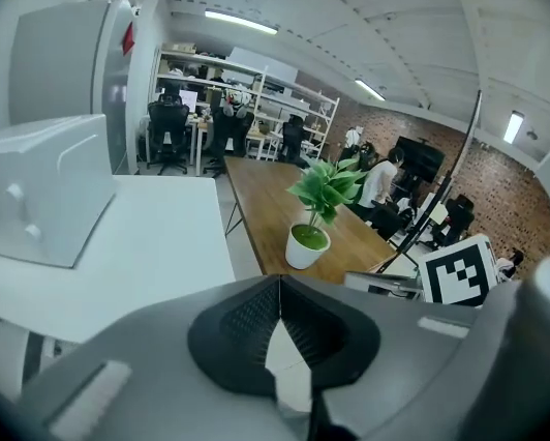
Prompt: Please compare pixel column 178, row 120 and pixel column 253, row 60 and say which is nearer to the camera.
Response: Pixel column 178, row 120.

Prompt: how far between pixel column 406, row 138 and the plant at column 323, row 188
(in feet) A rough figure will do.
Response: 15ft.

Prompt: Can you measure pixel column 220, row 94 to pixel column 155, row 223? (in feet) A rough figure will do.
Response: 7ft.

